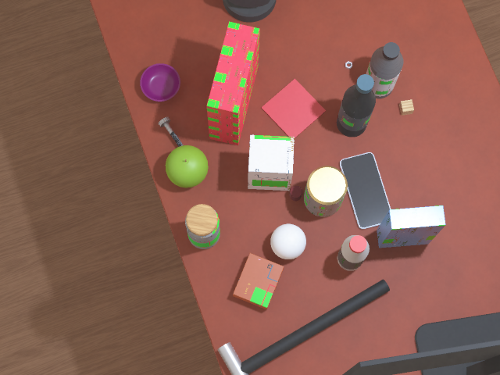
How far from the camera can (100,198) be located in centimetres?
264.5

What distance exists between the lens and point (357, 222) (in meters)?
2.01

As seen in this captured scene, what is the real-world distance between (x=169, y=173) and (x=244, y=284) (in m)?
0.25

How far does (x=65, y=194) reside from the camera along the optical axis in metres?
2.65

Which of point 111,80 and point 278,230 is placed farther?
point 111,80

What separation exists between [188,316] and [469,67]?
93.8 centimetres

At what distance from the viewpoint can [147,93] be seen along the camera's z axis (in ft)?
6.76

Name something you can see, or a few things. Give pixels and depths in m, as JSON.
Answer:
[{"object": "bowl", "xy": [160, 82], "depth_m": 2.078}, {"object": "can", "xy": [325, 191], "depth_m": 1.918}]

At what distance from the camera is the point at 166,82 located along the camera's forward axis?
2078mm

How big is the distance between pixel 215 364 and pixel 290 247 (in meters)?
0.70

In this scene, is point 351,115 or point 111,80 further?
point 111,80

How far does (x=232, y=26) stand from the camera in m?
1.90

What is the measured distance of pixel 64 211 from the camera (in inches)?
103.78

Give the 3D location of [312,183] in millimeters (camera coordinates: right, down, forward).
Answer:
(113, -6, 1921)

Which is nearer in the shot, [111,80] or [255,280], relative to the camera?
[255,280]

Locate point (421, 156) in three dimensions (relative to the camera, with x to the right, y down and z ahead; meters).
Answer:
(0.334, -0.060, 2.050)

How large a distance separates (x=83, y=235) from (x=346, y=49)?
0.89m

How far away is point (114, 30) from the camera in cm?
210.8
